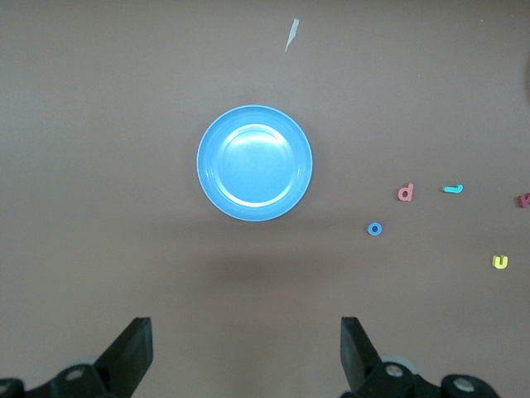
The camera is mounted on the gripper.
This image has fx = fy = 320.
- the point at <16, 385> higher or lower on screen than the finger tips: Lower.
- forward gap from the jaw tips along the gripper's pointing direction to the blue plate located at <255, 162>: 41.3 cm.
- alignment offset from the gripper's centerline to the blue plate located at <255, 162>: 1.2 cm left, then 9.6 cm up.
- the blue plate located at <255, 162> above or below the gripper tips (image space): Above.
